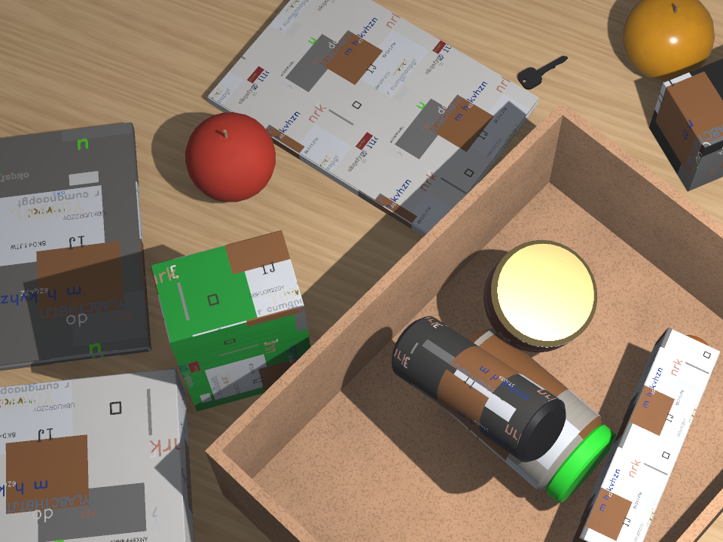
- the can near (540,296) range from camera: 44.8 inches.
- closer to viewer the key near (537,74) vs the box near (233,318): The box.
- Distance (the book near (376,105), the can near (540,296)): 10.7 inches.
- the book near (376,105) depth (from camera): 51.7 inches.
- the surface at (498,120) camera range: 51.3 inches.
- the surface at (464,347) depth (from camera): 43.1 inches.
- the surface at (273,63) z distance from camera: 52.5 inches.
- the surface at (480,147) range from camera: 50.9 inches.
